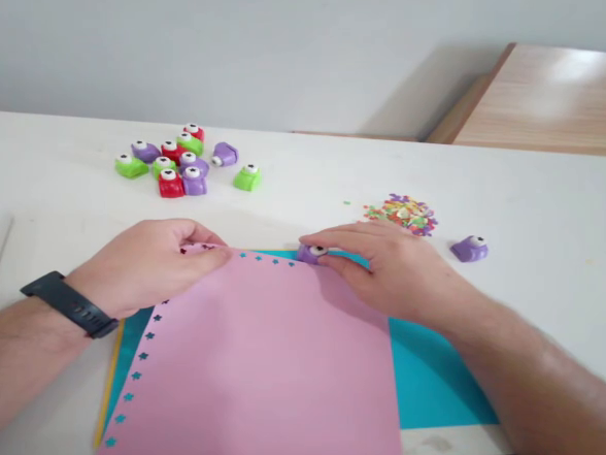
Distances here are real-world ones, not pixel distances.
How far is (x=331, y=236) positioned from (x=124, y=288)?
173mm

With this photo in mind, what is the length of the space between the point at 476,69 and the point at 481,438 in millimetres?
941

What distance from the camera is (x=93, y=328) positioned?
0.560 feet

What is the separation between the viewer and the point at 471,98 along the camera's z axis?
90.0 cm

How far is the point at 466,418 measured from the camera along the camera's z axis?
0.250 m

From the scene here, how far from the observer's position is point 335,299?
1.013 ft

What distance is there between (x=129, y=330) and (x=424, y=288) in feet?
0.773

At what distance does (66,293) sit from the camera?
16.2 cm

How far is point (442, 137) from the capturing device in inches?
38.37

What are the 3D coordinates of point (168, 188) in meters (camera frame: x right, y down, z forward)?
(-0.151, -0.056, 0.352)

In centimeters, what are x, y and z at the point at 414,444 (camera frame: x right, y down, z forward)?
(8.4, 21.5, 22.5)

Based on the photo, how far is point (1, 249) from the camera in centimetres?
26.0

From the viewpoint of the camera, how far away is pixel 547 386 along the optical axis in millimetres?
210

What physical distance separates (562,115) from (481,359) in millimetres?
1053

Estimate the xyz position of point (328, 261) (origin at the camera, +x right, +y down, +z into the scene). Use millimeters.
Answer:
(23, 43, 303)

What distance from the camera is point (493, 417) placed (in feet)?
0.825
